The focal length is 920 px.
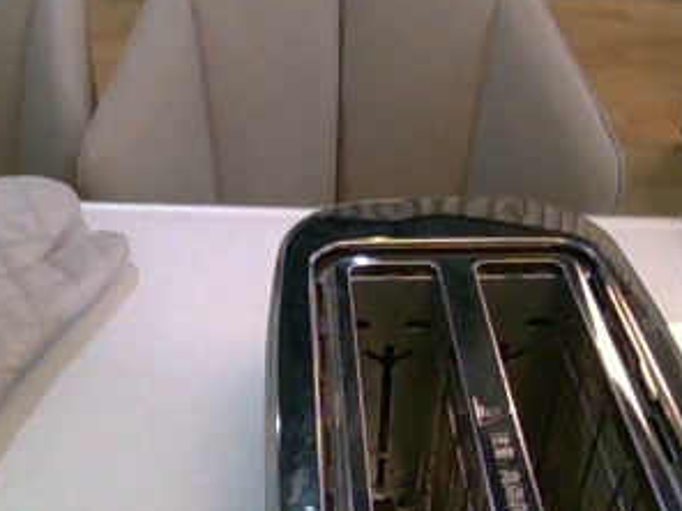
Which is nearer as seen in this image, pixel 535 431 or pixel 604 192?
pixel 535 431

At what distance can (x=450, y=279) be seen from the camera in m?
0.391

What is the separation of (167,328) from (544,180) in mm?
399

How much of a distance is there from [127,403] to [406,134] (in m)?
0.446

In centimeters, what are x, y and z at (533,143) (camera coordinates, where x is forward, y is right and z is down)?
(86.8, 17.8, -10.5)

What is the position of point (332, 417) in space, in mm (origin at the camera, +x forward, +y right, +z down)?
(323, -3, 56)

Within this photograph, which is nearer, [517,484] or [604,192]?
[517,484]

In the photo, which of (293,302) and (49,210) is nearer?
(293,302)

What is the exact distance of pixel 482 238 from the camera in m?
0.406

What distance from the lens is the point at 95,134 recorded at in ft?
2.696

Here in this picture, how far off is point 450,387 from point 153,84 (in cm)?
57.2

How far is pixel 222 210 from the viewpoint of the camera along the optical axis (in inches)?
30.94

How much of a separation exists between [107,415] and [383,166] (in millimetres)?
446

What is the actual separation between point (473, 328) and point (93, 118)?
0.597 metres

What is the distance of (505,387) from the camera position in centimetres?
33.6

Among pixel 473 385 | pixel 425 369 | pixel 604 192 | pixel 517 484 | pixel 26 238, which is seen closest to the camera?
pixel 517 484

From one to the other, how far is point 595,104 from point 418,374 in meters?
0.523

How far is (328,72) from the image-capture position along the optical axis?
2.979 feet

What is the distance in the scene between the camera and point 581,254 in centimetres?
40.4

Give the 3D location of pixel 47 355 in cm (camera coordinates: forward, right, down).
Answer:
(61.6, -20.1, 6.8)

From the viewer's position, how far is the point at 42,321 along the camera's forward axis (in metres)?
0.600

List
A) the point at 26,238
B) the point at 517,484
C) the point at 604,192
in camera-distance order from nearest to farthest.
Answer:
the point at 517,484, the point at 26,238, the point at 604,192

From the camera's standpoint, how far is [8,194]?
72.4 centimetres
